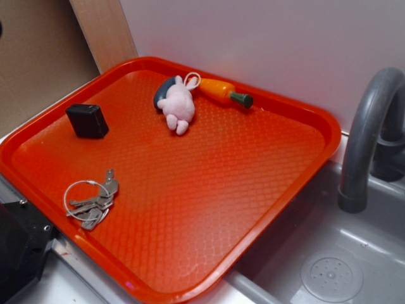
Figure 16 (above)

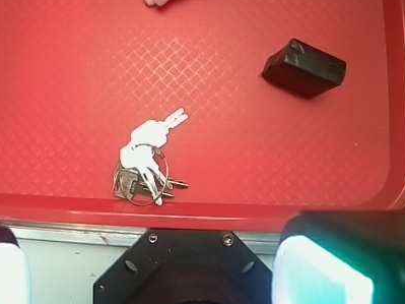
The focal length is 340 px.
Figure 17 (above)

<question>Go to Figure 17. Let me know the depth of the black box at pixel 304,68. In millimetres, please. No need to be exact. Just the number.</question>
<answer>286</answer>
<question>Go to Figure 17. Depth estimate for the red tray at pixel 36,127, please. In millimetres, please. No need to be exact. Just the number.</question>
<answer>289</answer>
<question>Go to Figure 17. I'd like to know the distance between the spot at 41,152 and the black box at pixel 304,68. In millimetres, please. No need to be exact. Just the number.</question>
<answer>241</answer>
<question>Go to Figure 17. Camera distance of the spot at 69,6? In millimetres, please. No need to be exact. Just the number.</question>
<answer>294</answer>
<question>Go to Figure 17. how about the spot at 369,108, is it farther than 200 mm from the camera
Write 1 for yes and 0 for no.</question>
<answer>1</answer>
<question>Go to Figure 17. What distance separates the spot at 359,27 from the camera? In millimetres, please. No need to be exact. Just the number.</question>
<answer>344</answer>
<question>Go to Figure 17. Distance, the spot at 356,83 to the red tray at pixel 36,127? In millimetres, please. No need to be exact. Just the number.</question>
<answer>309</answer>
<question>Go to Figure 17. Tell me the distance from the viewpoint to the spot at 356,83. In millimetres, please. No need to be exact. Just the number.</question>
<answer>342</answer>
